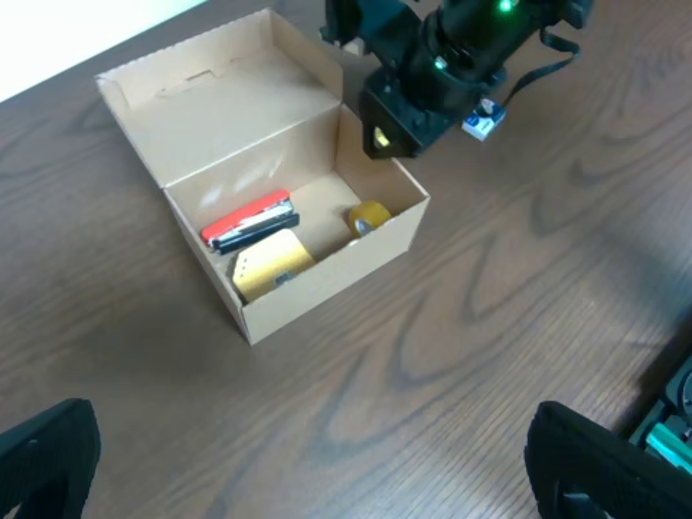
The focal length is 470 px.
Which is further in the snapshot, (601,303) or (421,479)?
(601,303)

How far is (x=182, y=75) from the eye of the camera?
46.2 cm

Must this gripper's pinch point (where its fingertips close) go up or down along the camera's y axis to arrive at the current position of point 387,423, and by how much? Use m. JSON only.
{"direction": "down", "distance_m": 0.111}

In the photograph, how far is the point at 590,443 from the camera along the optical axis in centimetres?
7.8

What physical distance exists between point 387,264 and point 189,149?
22.6 cm

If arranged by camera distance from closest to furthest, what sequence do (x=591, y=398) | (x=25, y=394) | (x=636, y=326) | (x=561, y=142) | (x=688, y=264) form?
(x=25, y=394) < (x=591, y=398) < (x=636, y=326) < (x=688, y=264) < (x=561, y=142)

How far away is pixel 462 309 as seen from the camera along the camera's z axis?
0.48 meters

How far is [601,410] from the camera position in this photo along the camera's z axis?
44.3cm

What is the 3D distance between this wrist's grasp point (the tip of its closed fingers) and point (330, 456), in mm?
335

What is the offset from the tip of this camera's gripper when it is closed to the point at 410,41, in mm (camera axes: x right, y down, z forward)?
(54, -191, 246)

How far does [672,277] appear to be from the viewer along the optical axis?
1.690 ft

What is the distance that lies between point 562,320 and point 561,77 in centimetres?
35.3

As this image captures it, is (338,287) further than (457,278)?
No

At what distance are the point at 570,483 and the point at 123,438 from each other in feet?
1.32

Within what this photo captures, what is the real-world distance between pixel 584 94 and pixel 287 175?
1.369ft

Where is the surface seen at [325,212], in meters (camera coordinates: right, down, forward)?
(-0.024, -0.051, 0.514)

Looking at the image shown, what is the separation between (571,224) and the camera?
1.756ft

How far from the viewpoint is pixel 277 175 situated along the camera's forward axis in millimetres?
484

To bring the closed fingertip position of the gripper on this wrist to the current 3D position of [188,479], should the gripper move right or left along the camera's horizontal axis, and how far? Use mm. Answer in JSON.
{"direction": "left", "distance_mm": 124}

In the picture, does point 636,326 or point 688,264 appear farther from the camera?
point 688,264

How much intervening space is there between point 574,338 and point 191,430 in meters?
0.37

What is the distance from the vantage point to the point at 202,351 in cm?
43.2

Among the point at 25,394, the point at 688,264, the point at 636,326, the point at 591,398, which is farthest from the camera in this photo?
the point at 688,264

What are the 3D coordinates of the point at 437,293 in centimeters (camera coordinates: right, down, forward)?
(9.1, 3.4, 48.2)

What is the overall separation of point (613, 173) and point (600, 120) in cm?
8.4

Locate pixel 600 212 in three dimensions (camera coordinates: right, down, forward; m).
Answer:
(0.283, -0.053, 0.546)

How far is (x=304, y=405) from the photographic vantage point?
41.8cm
